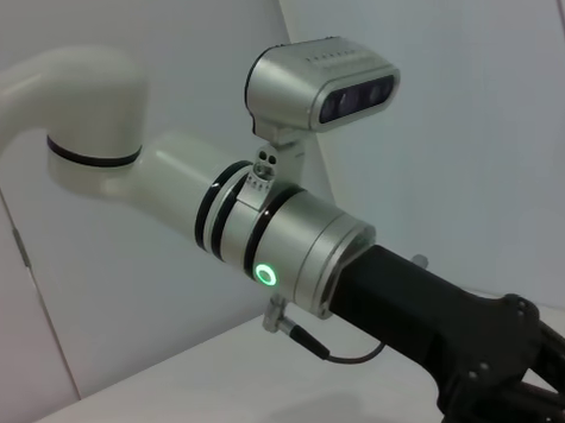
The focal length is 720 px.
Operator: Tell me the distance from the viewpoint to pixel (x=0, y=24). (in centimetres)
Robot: About 73.3 centimetres from the camera.
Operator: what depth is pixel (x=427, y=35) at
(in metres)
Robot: 0.719 metres or so.
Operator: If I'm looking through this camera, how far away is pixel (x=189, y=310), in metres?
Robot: The depth is 0.862 metres.
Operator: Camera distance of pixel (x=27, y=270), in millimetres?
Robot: 774 millimetres from the camera.
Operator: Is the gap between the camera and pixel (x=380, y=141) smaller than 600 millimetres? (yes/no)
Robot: no
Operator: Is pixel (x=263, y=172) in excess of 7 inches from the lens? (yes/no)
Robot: yes
